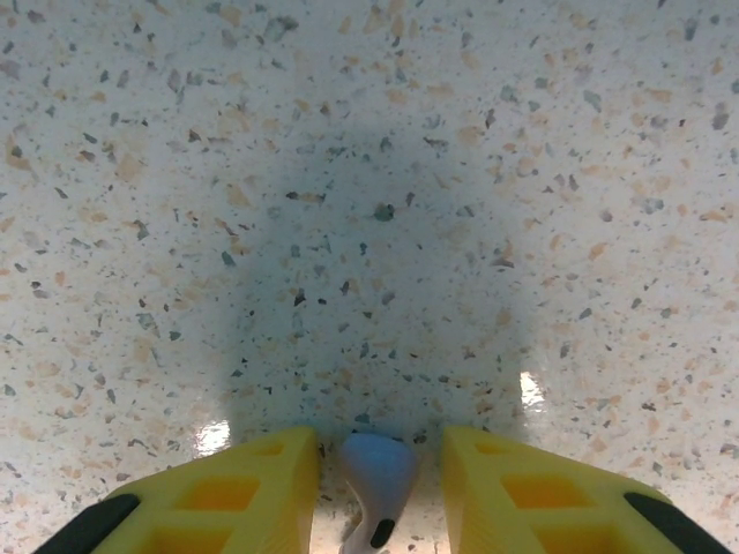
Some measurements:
**Question:** What's the depth of the pale lavender earbud seen at column 379, row 471 in this frame? No need to be exact.
**Answer:** 0.09m

**Question:** Check: pixel column 713, row 44 nearer than 0.057m to camera?
**Answer:** nope

**Question:** Any idea how far the pale lavender earbud seen at column 379, row 471 is from pixel column 62, row 98? No need to be exact.
**Answer:** 0.09m

**Question:** Range to pixel column 522, row 185? No need to be exact.
**Answer:** 0.08m

**Question:** camera to pixel column 62, row 98 distance pls
No need to be exact.
**Answer:** 0.08m

